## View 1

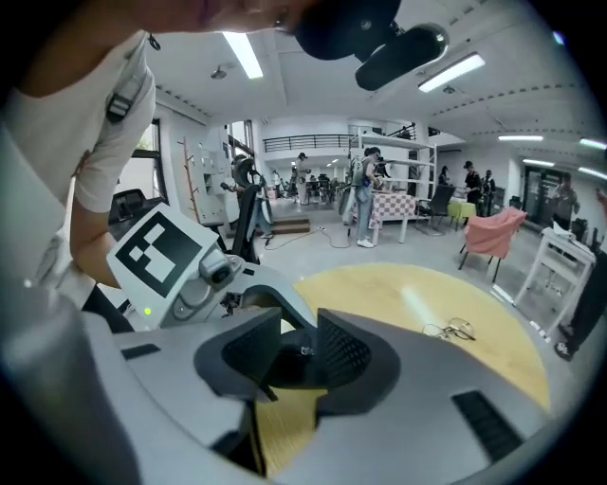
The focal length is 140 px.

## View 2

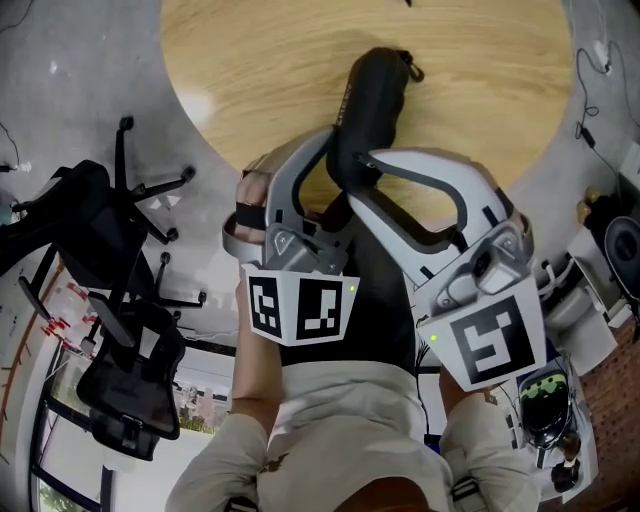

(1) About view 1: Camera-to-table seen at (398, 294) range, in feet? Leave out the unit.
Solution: 0.9
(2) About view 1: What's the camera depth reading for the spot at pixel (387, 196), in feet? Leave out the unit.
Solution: 5.8
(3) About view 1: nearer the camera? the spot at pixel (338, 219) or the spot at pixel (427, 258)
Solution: spot at pixel (427, 258)
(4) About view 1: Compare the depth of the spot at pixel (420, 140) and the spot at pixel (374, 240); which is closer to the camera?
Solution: spot at pixel (374, 240)
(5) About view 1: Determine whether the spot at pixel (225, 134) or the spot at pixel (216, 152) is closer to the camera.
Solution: spot at pixel (216, 152)
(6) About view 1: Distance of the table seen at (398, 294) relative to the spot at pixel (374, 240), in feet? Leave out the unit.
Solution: 6.8
